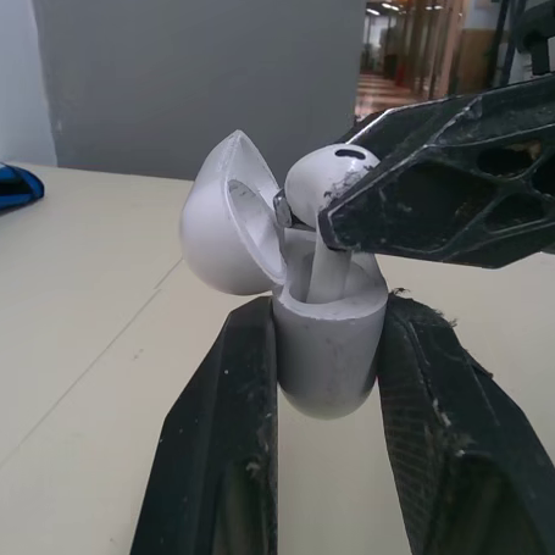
Input: open gripper how much for the lid?
Output: Somewhere near 1.7 cm.
